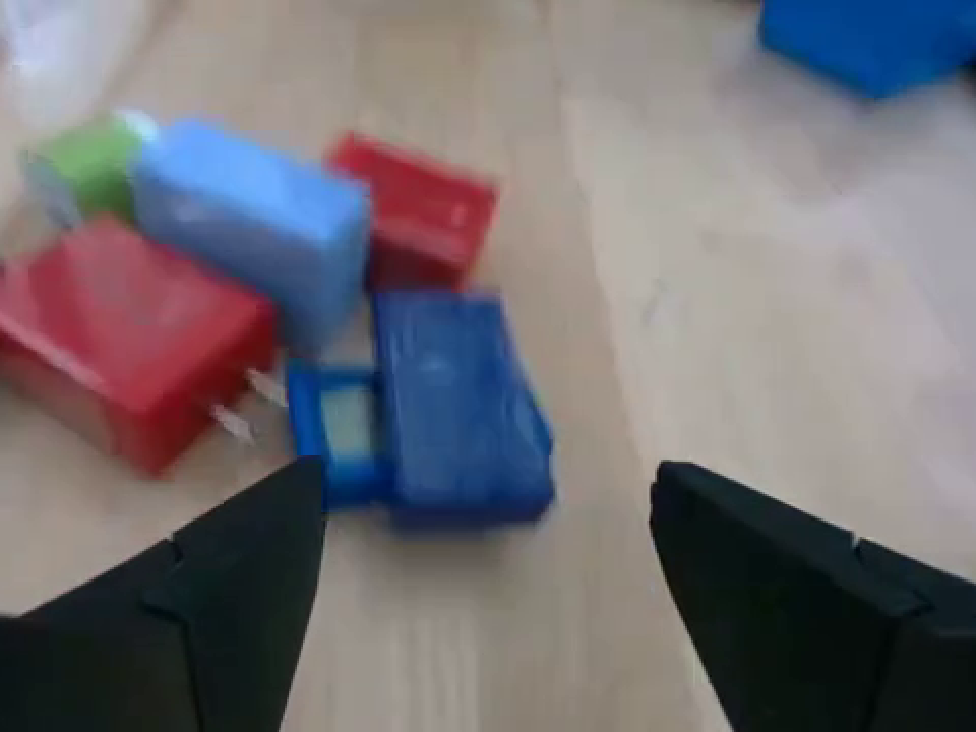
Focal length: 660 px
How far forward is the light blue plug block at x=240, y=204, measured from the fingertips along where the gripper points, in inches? Counting only the direction the gripper points, the light blue plug block at x=240, y=204 is ahead of the jaw tips by 2.7 inches.
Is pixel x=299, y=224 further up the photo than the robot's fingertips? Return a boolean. True.
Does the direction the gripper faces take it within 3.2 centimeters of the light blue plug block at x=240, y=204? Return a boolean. False
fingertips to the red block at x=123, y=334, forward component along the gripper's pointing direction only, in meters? The axial distance from the jaws to the red block at x=123, y=334 is 0.047 meters.
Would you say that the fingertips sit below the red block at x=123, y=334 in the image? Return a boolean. True.
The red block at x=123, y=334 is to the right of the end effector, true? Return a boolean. False
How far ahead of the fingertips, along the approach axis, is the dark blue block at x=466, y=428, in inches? Along the gripper's pointing direction, the dark blue block at x=466, y=428 lies ahead of the fingertips by 1.4 inches.
